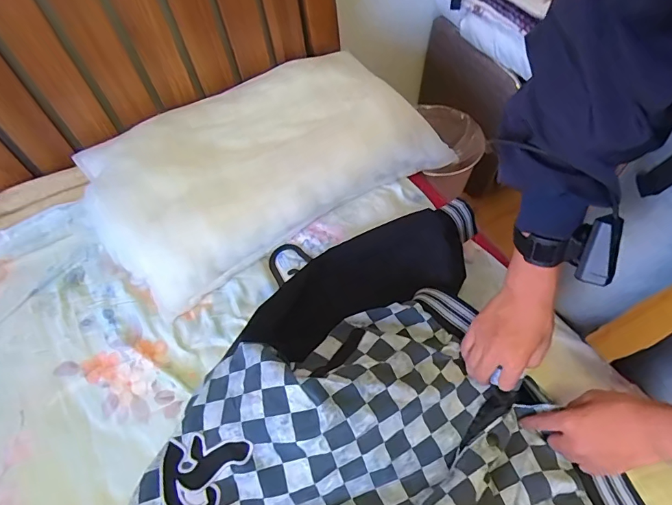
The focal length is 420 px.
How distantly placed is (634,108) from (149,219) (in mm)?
624

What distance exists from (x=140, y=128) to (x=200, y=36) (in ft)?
1.83

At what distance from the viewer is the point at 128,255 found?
2.185 ft

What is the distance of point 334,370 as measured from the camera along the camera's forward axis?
1.687 ft

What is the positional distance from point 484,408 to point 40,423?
592 millimetres

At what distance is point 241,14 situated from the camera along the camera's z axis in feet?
3.99

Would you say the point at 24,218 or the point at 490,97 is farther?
the point at 490,97

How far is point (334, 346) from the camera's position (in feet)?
1.81

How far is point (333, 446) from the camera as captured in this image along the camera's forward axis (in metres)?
0.48

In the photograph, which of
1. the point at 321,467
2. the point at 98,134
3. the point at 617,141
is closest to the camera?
the point at 617,141

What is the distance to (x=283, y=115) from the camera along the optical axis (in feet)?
2.53

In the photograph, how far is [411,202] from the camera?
2.504 ft

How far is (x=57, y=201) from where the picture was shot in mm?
743

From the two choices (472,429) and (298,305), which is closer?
(472,429)

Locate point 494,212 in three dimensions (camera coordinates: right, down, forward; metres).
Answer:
(0.485, -0.123, 1.289)

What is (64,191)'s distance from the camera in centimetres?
74.3

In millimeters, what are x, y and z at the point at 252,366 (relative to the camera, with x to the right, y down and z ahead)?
(-100, 137, 508)

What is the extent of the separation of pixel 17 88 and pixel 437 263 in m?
0.73

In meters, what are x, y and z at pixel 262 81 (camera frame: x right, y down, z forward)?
(-0.141, -0.328, 0.810)

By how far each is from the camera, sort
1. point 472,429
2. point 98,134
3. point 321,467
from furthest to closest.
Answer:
1. point 98,134
2. point 472,429
3. point 321,467

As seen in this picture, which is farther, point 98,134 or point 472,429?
point 98,134

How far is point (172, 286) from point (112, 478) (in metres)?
0.26

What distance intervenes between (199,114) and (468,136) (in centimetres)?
71.6
